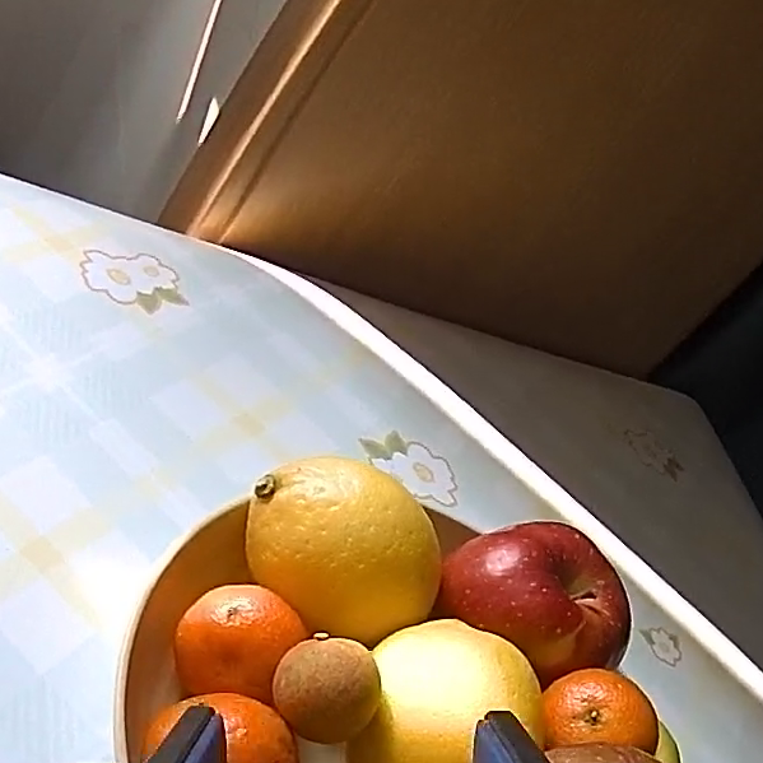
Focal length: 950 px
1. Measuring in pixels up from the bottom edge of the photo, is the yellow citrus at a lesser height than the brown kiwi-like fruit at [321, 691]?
no
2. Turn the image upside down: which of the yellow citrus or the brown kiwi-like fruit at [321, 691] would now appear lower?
the yellow citrus
